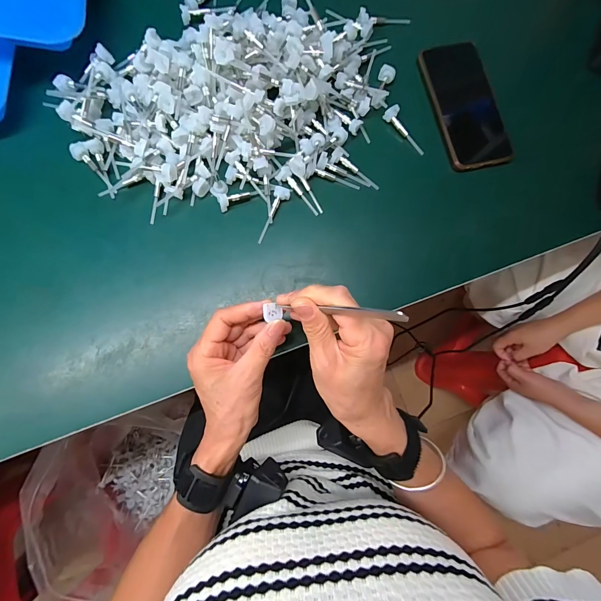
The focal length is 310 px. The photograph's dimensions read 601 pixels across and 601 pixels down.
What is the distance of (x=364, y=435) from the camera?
0.259 meters

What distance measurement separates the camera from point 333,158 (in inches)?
14.18

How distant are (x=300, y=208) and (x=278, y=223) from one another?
0.031 metres

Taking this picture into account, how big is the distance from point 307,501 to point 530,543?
130.5 centimetres

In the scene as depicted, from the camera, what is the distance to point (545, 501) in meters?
0.514

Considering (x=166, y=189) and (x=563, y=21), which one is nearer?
(x=166, y=189)

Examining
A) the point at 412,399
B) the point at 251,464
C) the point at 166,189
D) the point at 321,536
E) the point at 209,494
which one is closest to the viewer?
the point at 321,536

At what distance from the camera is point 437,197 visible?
1.218 feet

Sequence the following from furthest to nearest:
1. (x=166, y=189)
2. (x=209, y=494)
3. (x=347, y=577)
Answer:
(x=166, y=189) → (x=209, y=494) → (x=347, y=577)

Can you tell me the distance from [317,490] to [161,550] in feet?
0.485

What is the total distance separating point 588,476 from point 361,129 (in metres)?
0.625

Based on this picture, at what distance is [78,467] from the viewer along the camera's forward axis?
0.633 meters

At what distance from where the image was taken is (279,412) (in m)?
0.455

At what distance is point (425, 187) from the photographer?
373 millimetres

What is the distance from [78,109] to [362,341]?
0.384 metres

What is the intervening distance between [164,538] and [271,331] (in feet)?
0.666

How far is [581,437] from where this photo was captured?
0.523 metres

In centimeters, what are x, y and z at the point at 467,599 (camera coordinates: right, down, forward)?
(10.1, 18.0, 19.0)

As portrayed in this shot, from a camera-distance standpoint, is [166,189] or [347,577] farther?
[166,189]

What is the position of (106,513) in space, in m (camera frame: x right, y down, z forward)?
(-0.408, 0.446, 0.661)

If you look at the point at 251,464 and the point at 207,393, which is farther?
the point at 251,464

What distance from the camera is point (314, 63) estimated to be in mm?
346

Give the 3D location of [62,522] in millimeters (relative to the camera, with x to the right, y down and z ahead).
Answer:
(-420, 391, 554)
